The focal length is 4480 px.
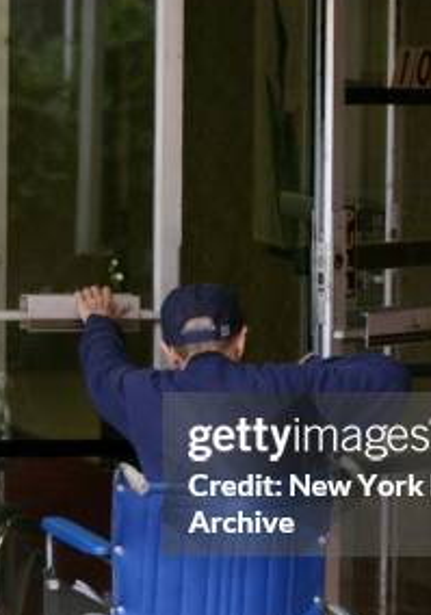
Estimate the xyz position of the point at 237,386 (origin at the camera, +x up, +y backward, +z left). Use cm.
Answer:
(-17, -963, -5)

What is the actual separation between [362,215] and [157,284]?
1.70ft

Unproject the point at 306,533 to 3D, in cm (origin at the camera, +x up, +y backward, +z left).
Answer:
(-49, -964, -20)

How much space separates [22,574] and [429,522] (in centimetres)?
101

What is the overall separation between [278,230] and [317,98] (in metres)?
1.89

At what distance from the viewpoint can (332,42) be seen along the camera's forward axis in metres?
10.4

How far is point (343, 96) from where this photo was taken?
10484 mm

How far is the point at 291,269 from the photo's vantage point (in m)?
12.5

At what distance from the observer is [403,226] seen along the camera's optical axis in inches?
423

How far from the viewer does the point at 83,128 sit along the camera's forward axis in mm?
10657

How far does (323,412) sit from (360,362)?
137 millimetres

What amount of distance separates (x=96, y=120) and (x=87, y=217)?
0.77 ft

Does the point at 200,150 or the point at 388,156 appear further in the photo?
the point at 200,150

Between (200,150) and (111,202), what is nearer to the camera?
(111,202)

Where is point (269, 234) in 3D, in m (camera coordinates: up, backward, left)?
(0.20, -12.65, -0.15)

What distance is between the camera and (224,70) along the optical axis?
13.2 metres

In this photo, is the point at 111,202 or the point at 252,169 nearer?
the point at 111,202

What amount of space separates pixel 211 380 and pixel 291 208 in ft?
8.09

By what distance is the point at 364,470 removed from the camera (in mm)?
10515

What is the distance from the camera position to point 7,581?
1083cm

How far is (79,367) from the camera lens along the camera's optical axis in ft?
35.2
